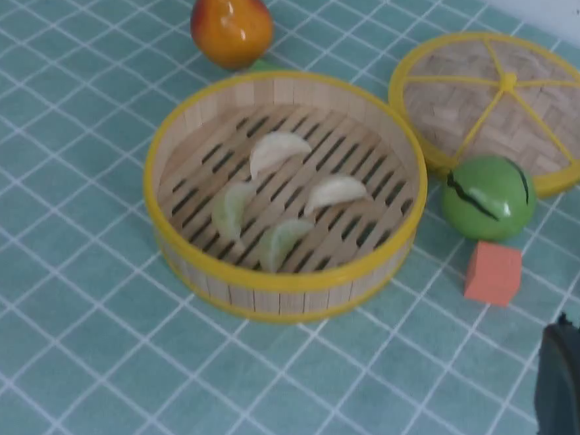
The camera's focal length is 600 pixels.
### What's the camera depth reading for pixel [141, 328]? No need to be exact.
46 centimetres.

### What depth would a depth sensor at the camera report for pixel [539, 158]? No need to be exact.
Close to 53 centimetres.

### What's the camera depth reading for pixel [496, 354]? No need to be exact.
It's roughly 45 centimetres from the lens.

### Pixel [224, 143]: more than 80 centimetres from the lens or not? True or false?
False

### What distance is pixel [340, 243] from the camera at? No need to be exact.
Around 47 centimetres.

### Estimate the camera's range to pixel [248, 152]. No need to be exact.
The camera is 53 centimetres from pixel [248, 152].

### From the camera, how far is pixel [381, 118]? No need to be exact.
Approximately 52 centimetres.

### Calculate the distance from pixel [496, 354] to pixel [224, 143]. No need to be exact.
The distance is about 29 centimetres.

